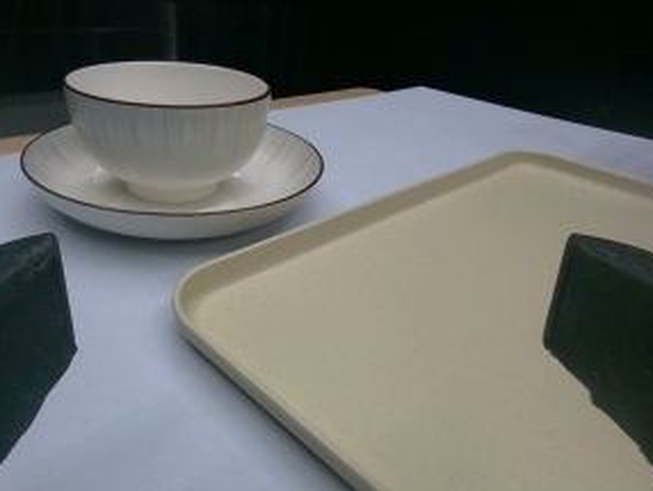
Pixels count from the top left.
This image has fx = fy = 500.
Prompt: Width of the bowl at (167,115) please.
Response: 4 inches

Prompt: Along the viewing direction, how far away is the bowl at (167,115)?
Response: 9 inches

Prompt: How far off is the plate at (119,218) from whoever took this picture?
Response: 9 inches

